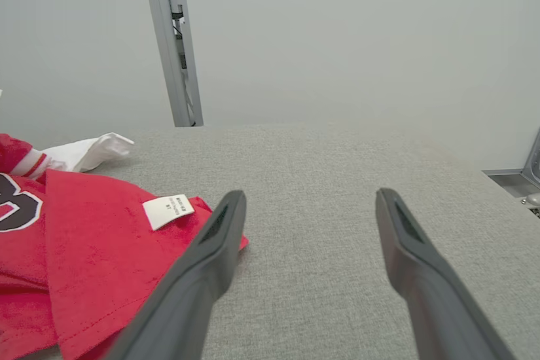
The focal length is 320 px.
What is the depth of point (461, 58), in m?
0.797
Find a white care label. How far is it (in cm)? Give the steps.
Pixel: (171, 207)
Edge pixels: (148, 217), (186, 199)
Span in the image = √((186 − 148)² + (217 − 199)²) = 42 px
Physical span ≈ 3.0 cm
Depth = focal length × physical span / span in the image = 320 × 3.0 / 42 = 22.9 cm
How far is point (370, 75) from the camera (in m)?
0.786
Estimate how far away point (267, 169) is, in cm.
35.9
